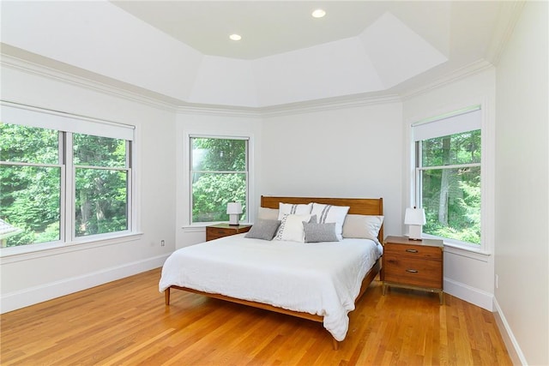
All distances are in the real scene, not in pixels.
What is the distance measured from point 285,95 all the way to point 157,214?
274 centimetres

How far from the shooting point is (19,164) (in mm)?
3355

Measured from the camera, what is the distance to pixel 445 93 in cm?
382

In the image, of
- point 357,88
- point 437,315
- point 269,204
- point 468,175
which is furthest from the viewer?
point 269,204

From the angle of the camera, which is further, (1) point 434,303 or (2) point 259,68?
(2) point 259,68

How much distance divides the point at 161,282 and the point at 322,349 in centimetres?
184

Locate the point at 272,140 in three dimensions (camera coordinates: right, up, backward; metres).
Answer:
(-0.04, 0.76, -5.57)

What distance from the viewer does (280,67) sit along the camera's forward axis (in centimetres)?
458

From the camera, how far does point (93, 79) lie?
3.81 m

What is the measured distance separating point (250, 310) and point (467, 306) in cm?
232

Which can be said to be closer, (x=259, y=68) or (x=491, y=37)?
(x=491, y=37)

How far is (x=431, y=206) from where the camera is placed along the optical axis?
418 cm

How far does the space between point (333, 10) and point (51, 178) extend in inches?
145

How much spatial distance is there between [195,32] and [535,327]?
4142 mm

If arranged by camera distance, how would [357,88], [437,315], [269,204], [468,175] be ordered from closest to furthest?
1. [437,315]
2. [468,175]
3. [357,88]
4. [269,204]

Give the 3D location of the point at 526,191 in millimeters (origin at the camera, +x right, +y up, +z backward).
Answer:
(1695, -58, -2107)

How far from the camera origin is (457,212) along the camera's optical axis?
12.5ft

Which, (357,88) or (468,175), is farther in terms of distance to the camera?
(357,88)

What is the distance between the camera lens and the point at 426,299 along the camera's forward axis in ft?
11.7

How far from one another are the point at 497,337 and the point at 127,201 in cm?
461

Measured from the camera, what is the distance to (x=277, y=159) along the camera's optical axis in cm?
552

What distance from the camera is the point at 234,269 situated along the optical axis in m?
2.97

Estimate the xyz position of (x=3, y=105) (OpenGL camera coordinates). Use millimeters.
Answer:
(-2740, 779, -3160)
